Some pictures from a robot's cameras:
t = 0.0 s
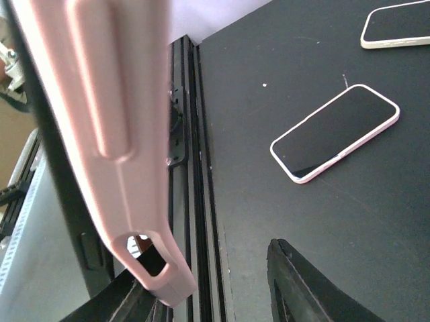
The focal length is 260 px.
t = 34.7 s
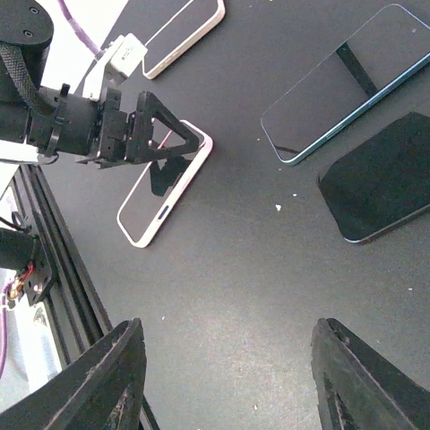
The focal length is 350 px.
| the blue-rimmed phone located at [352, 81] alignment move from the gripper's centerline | Right by 0.104 meters, then up by 0.046 meters. |
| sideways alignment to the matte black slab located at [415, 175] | Right by 0.127 meters. |
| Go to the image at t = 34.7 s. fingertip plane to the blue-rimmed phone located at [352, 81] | 0.239 meters. |
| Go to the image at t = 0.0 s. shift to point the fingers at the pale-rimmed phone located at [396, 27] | Right by 0.254 meters, then up by 0.083 meters. |
